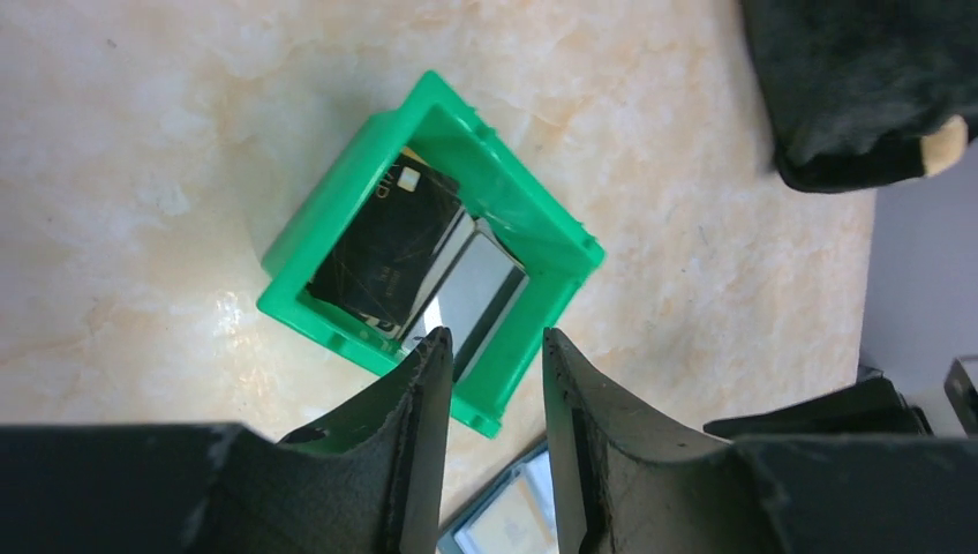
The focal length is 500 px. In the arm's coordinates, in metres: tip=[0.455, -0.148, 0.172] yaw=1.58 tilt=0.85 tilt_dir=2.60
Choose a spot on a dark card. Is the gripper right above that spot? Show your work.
Dark card: at (386, 242)
Going straight down, the gripper lands at: (369, 277)
Error right in the image: about 0.010 m
Error up in the image: about 0.018 m
Image right, in the arm's axes = (cos(yaw), sin(yaw)) = (cos(1.58), sin(1.58)) = (-0.009, 1.000)
Image up, in the arm's axes = (-sin(yaw), cos(yaw)) = (-1.000, -0.009)
Move = error right * image right + error up * image up = 0.010 * (-0.009, 1.000) + 0.018 * (-1.000, -0.009) = (-0.018, 0.010) m
New position = tip + move = (0.455, -0.148) + (-0.018, 0.010) = (0.437, -0.138) m
Length of the move = sqrt((-0.018)^2 + 0.010^2) = 0.021 m
Lined up (within 0.02 m)? 0.021 >= 0.02, so no
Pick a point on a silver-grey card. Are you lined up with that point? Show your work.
Silver-grey card: at (479, 294)
Going straight down, the gripper lands at: (369, 277)
Error right in the image: about 0.077 m
Error up in the image: about -0.021 m
Image right, in the arm's axes = (cos(yaw), sin(yaw)) = (cos(1.58), sin(1.58)) = (-0.009, 1.000)
Image up, in the arm's axes = (-sin(yaw), cos(yaw)) = (-1.000, -0.009)
Move = error right * image right + error up * image up = 0.077 * (-0.009, 1.000) + (-0.021) * (-1.000, -0.009) = (0.020, 0.077) m
New position = tip + move = (0.455, -0.148) + (0.020, 0.077) = (0.475, -0.071) m
Length of the move = sqrt(0.020^2 + 0.077^2) = 0.080 m
Lined up (within 0.02 m)? 0.080 >= 0.02, so no
